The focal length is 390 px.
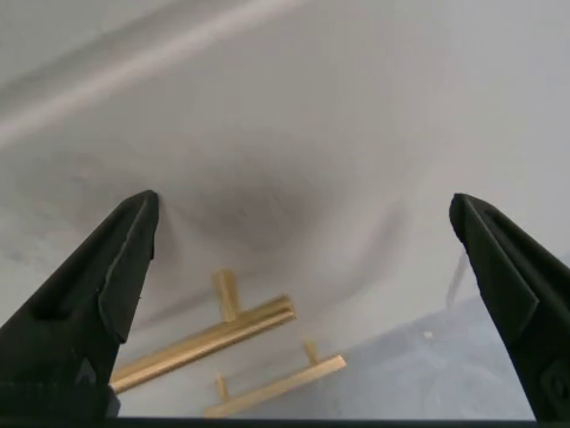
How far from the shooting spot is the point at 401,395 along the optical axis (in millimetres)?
579

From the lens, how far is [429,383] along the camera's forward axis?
576 mm

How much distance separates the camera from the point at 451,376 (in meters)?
0.573

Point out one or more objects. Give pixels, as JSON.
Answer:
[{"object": "gold handle", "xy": [203, 345]}]

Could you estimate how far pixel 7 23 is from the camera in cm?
10.1
